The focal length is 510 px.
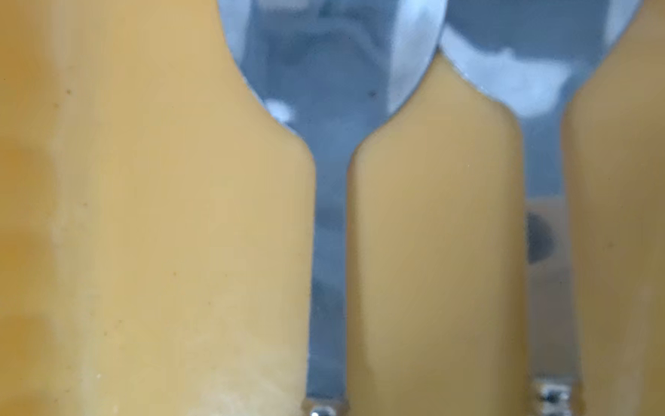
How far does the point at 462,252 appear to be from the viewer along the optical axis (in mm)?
89

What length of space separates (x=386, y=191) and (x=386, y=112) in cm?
1.3

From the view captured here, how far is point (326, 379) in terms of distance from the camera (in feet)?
0.299

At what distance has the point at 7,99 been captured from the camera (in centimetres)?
9.0

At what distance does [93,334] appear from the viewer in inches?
3.97

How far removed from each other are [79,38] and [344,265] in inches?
2.50

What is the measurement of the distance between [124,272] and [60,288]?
1.3 cm

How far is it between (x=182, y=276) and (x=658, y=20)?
0.090 meters

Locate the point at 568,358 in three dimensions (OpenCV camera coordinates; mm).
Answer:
(39, 24, 82)

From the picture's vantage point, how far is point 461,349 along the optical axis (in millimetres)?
89

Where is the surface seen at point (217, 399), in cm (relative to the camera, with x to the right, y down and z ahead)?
(-2.3, 3.6, 9.7)

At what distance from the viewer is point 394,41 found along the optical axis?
8.8 centimetres

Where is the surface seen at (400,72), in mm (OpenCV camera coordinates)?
(11, -20, 88)

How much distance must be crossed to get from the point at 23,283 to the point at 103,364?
0.071 feet

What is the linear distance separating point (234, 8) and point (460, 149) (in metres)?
0.045

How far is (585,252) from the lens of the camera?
85 millimetres

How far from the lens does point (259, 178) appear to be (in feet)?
0.314

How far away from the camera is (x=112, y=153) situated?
10.0 centimetres
